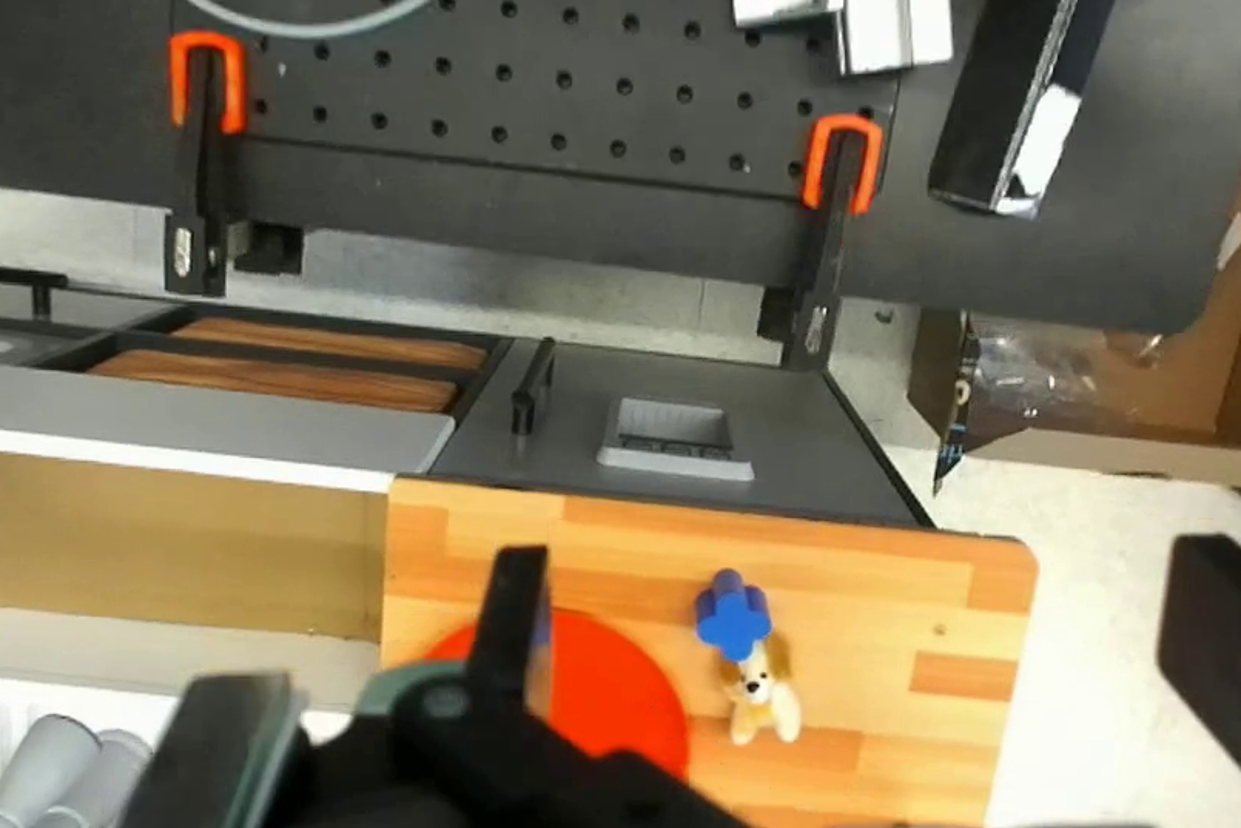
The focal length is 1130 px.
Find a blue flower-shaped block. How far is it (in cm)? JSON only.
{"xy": [736, 623], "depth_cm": 65.3}
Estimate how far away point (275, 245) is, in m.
0.555
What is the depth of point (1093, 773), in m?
1.370
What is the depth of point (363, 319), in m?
1.218
